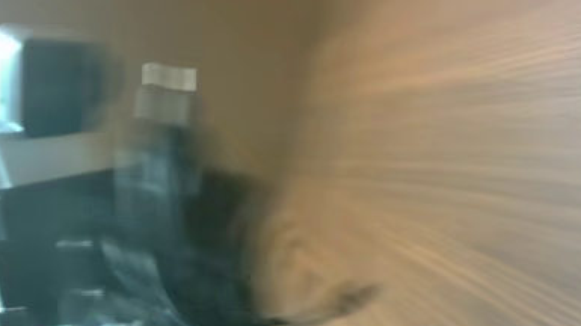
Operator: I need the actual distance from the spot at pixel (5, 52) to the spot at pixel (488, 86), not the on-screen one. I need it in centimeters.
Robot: 31.3 centimeters
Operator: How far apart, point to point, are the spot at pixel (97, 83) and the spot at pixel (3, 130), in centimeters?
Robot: 4.5 centimeters
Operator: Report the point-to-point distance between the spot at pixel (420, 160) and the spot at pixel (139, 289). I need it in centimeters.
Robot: 30.8 centimeters
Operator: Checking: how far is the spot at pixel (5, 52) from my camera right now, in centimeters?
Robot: 18.2 centimeters
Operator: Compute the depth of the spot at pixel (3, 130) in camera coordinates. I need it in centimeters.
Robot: 19.1 centimeters
